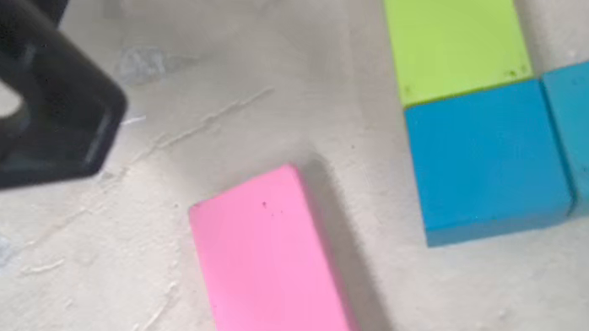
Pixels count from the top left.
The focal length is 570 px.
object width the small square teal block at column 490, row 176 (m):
0.030
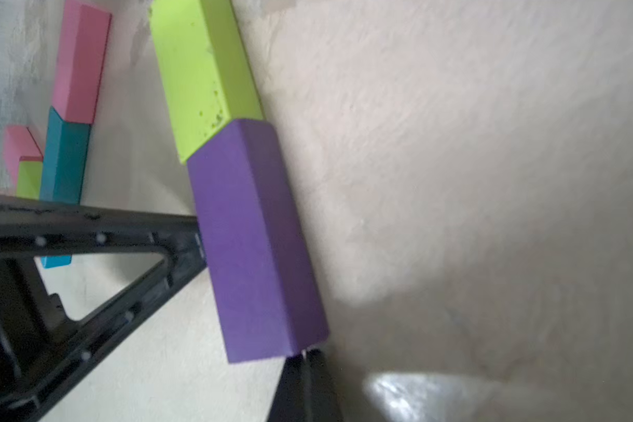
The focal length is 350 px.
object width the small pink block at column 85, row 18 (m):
0.026
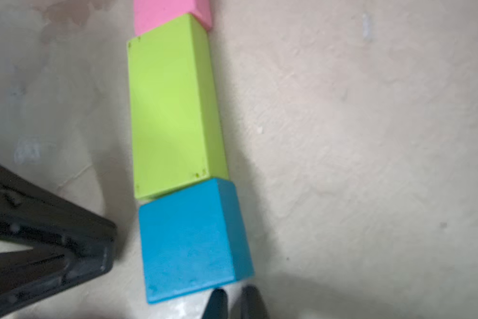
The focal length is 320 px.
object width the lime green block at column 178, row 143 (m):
0.032
